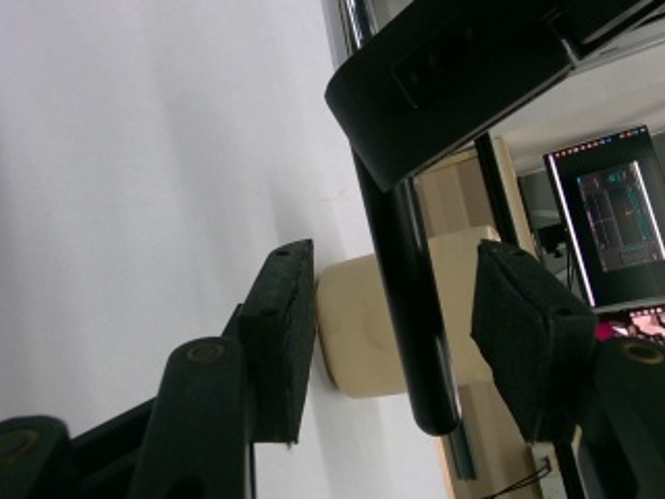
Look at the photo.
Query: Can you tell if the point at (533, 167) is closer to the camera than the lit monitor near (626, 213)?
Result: No.
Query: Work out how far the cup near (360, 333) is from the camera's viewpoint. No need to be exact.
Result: 25 centimetres.
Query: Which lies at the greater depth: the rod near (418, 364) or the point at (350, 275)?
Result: The point at (350, 275).
